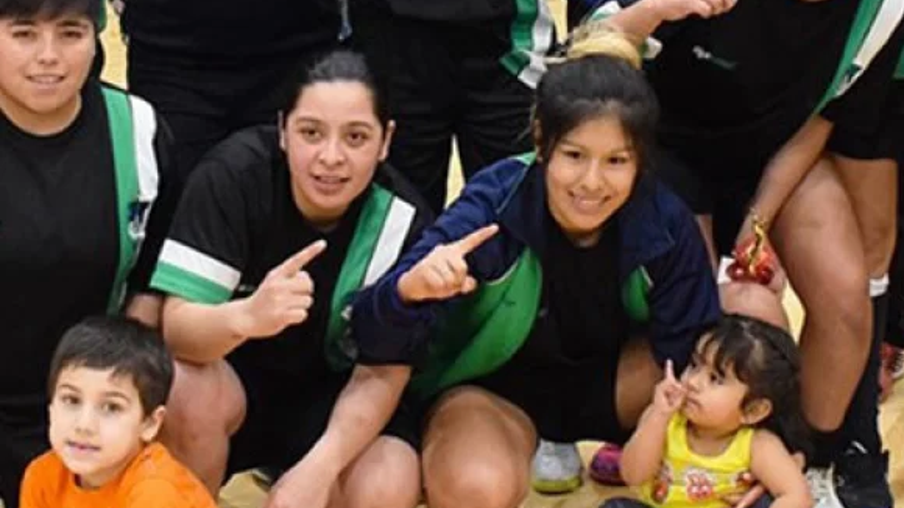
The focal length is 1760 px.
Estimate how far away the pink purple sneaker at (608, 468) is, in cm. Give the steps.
Opposite edges: (606, 444), (606, 487)
True size parallel to the image plane ≈ 9.1 cm
Apparent size = 487 − 444 = 43 px
Depth = focal length × true size ÷ apparent size = 1760 × 9.1 ÷ 43 = 372.5 cm
